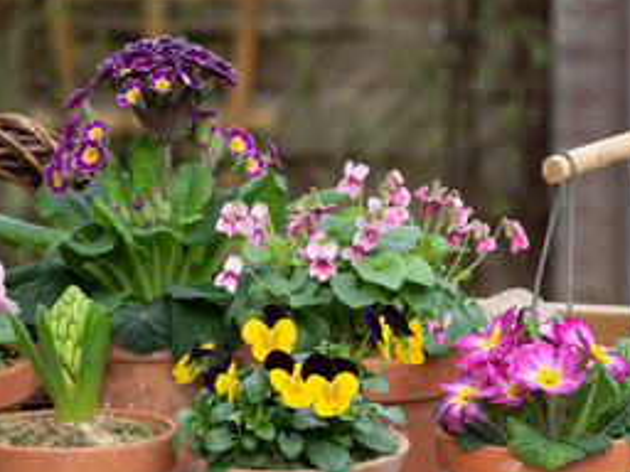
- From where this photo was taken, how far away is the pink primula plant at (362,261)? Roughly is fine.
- ~4 ft
